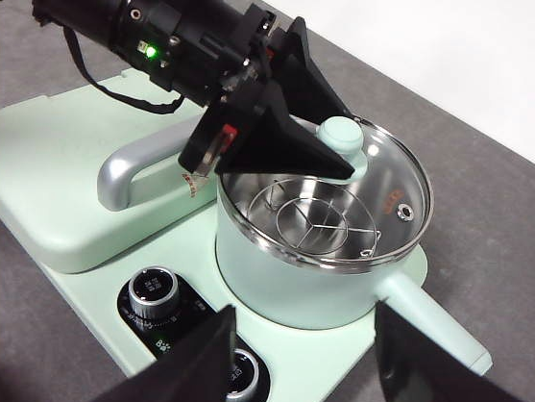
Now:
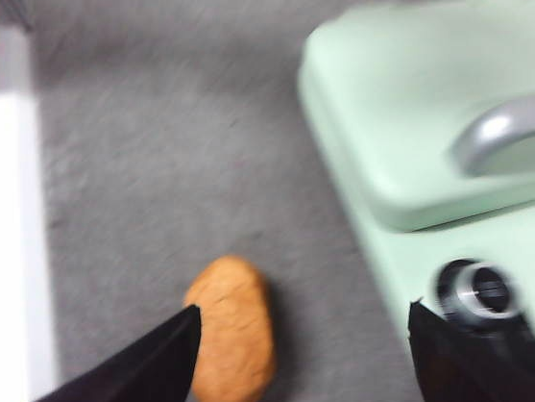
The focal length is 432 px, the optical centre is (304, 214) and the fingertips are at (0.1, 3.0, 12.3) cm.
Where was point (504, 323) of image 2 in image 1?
[175, 303]
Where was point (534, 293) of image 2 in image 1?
[201, 276]
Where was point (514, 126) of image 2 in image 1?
[130, 162]
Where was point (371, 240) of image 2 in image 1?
[59, 289]
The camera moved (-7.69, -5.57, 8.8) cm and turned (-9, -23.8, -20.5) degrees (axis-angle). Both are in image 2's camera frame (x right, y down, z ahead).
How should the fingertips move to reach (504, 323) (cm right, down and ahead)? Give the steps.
In image 1: (175, 303)
Lens distortion: small
With the camera's turn undone = (175, 303) rotated by (9, 23.8, 20.5) degrees = (346, 216)
Parallax in x = 346 − 504 = -158 px
Pixels from centre = 346 − 304 = 42 px
Depth = (focal length × move right − pixels from centre × move ahead) ÷ parallax = (432 × (-7.69) − 42 × 8.8) ÷ (-158) = (-3322.08 − 369.6) ÷ (-158) = -3691.68 ÷ (-158) = 23.4 cm
Right of the camera = (x − centre x) × depth ÷ focal length = (504 − 304) × 23.4 ÷ 432 = 10.8 cm
Down from the camera = (y − centre y) × depth ÷ focal length = (323 − 214) × 23.4 ÷ 432 = 5.9 cm
Offset = (right, down, depth) − fingertips = (10.8, 5.9, 23.4) − (0.1, 3.0, 12.3) = (10.7, 2.9, 11.1) cm
Between the fingers? no
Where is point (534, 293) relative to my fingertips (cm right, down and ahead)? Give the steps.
In image 1: (201, 276)
Lens distortion: small
With the camera's turn undone = (201, 276) rotated by (9, 23.8, 20.5) degrees = (377, 201)
Parallax in x = 377 − 534 = -157 px
Pixels from centre = 377 − 304 = 73 px
Depth = (focal length × move right − pixels from centre × move ahead) ÷ parallax = (432 × (-7.69) − 73 × 8.8) ÷ (-157) = (-3322.08 − 642.4) ÷ (-157) = -3964.48 ÷ (-157) = 25.3 cm
Right of the camera = (x − centre x) × depth ÷ focal length = (534 − 304) × 25.3 ÷ 432 = 13.5 cm
Down from the camera = (y − centre y) × depth ÷ focal length = (293 − 214) × 25.3 ÷ 432 = 4.6 cm
Offset = (right, down, depth) − fingertips = (13.5, 4.6, 25.3) − (0.1, 3.0, 12.3) = (13.4, 1.6, 13.0) cm
Between the fingers? no
